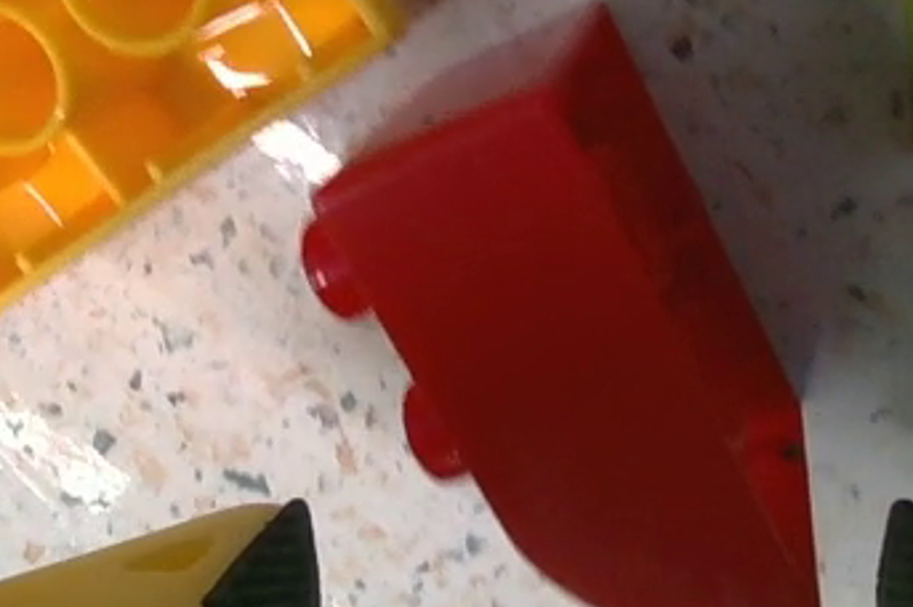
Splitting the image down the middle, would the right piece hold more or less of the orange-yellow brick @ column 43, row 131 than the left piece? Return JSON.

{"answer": "less"}

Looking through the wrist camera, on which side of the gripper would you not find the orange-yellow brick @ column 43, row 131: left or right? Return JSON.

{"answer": "right"}

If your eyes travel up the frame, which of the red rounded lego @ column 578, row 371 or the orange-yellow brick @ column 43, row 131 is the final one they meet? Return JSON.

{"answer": "the orange-yellow brick"}

